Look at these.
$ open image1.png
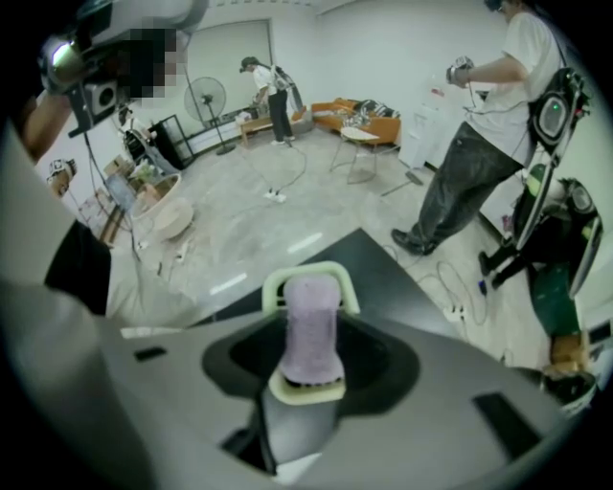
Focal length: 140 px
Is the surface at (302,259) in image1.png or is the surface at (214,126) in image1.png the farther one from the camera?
the surface at (214,126) in image1.png
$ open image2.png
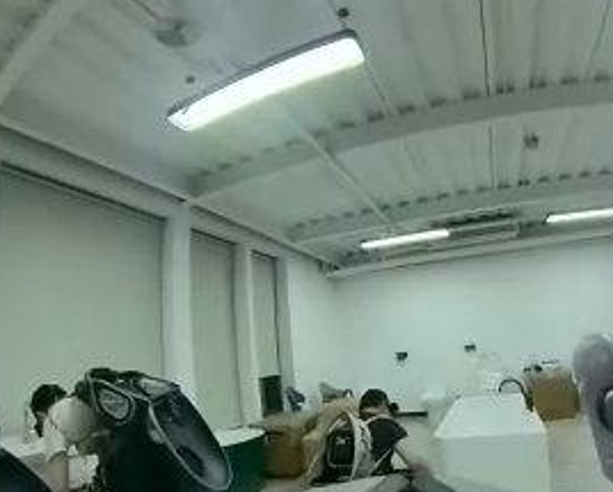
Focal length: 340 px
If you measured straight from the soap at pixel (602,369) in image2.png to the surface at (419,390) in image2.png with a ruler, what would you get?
around 16.5 feet
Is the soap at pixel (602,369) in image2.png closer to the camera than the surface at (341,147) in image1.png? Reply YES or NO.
YES
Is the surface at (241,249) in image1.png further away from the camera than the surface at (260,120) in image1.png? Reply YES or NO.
NO
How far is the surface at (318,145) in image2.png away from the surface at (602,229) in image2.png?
around 12.8 feet
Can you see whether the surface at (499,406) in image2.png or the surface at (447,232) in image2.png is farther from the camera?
the surface at (447,232) in image2.png
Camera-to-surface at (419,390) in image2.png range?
around 14.8 feet
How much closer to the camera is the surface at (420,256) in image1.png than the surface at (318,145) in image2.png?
5.5 feet
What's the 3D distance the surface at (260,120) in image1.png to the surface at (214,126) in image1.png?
around 4.5 feet
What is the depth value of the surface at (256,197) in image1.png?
around 4.9 feet
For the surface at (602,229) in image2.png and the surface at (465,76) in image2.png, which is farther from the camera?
the surface at (602,229) in image2.png
